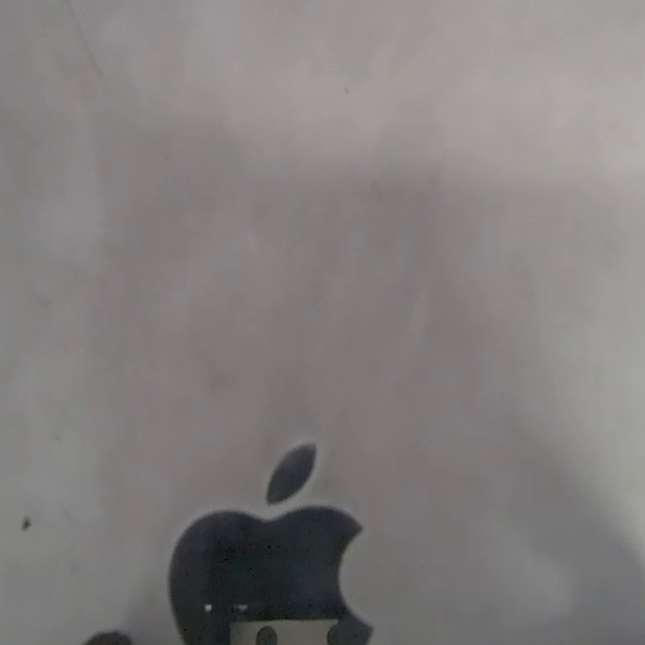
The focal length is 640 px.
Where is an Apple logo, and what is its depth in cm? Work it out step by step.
Pixel: (270, 627)
Edge pixels: (172, 607), (342, 597)
Size in pixels = √((342 − 172)² + (607 − 597)²) = 170 px
Real size ≈ 2.6 cm
Depth = focal length × real size / size in pixels = 640 × 2.6 / 170 = 9.8 cm
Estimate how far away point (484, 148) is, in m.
0.090
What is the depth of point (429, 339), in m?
0.093
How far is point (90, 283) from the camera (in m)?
0.090
